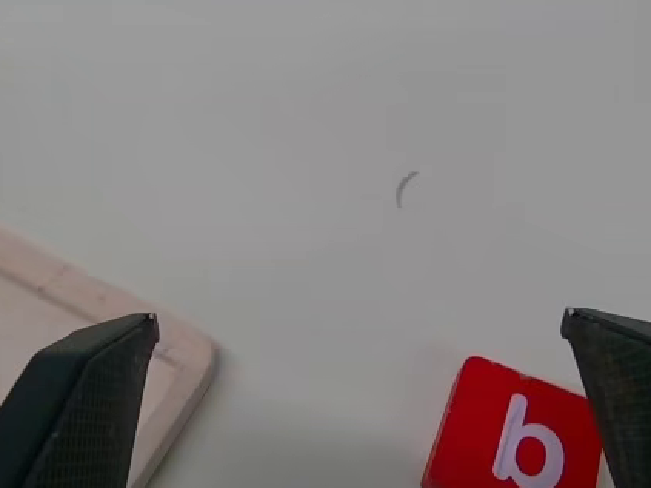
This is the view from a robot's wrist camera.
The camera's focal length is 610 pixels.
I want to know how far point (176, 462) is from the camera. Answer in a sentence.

I'd estimate 12.9cm.

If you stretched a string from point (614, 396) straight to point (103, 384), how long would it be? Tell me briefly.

Just about 7.3cm.

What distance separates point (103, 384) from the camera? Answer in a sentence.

The camera is 7.6cm from point (103, 384).

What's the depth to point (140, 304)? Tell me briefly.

Approximately 14.9cm.

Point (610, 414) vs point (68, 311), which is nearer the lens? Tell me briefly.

Point (610, 414).

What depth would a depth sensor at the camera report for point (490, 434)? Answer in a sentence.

Its depth is about 12.6cm.

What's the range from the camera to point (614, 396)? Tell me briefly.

Depth: 9.1cm.

